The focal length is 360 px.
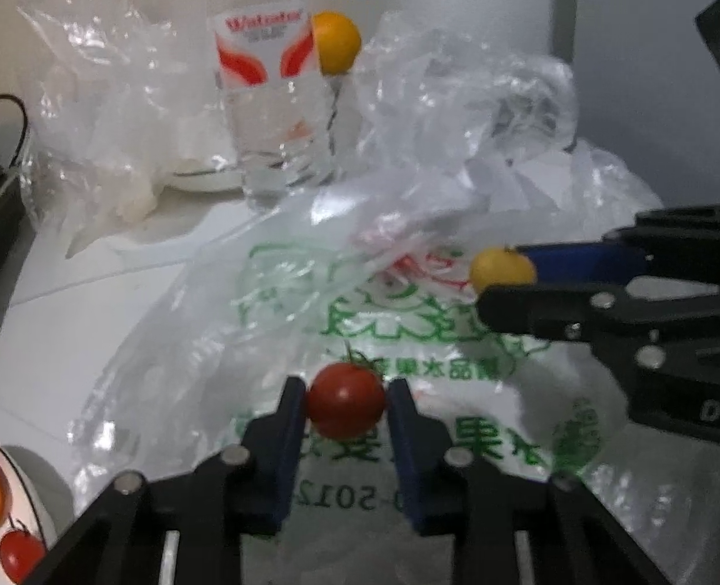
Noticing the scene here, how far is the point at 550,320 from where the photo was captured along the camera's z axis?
98mm

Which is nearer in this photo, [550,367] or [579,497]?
[579,497]

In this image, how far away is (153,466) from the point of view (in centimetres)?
8.9

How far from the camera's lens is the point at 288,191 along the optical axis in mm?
223

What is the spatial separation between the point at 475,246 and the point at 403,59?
0.106 metres

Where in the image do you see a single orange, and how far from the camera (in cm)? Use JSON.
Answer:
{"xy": [337, 42], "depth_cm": 35.6}

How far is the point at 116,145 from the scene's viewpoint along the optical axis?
0.179 m

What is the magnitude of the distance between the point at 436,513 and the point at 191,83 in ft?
0.866

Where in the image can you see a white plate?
[26,490]

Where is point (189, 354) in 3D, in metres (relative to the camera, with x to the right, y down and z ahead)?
(-0.062, 0.023, 0.120)

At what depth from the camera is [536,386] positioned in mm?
151

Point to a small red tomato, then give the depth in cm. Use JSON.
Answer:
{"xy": [346, 400], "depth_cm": 10.9}

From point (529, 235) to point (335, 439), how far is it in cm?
14.9

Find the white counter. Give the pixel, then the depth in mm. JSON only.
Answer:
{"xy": [53, 332], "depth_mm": 188}

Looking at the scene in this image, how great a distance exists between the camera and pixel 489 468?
71 mm

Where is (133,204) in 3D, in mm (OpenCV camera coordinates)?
(-197, -79, 264)

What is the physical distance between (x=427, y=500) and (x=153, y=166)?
283 millimetres

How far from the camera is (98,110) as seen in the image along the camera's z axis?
6.06 inches

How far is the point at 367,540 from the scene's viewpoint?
0.111 m

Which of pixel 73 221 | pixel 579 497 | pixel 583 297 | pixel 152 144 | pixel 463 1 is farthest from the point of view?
pixel 463 1

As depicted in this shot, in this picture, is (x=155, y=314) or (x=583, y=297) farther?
(x=155, y=314)
